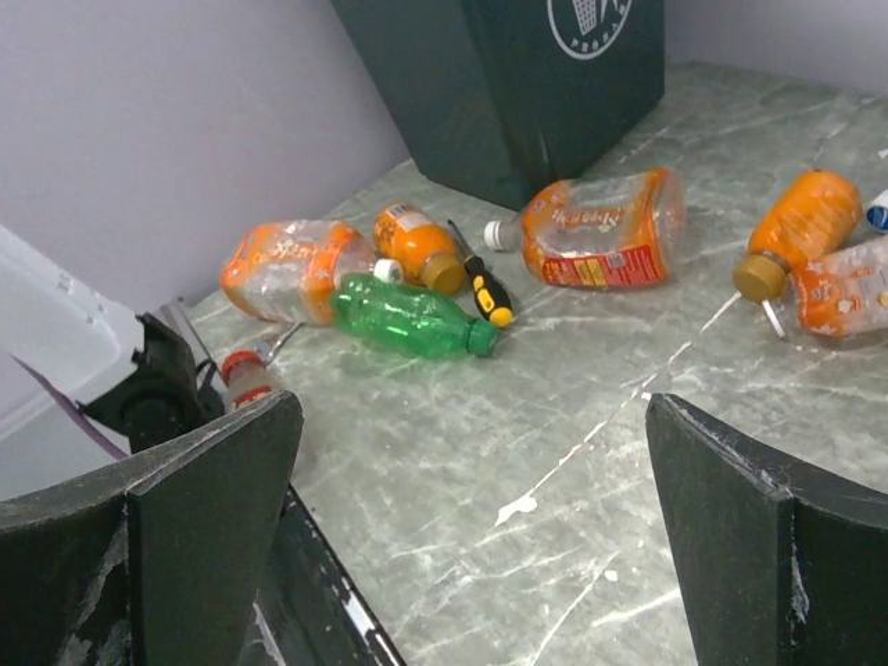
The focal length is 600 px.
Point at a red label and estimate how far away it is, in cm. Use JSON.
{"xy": [622, 269], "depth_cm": 52.5}
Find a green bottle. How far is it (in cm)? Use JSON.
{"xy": [397, 315], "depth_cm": 54.5}
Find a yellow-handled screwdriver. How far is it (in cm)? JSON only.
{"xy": [491, 299], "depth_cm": 55.4}
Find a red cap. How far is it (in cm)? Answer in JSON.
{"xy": [246, 354], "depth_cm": 58.7}
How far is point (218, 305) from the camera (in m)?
0.724
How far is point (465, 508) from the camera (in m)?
0.450
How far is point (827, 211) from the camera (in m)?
0.476
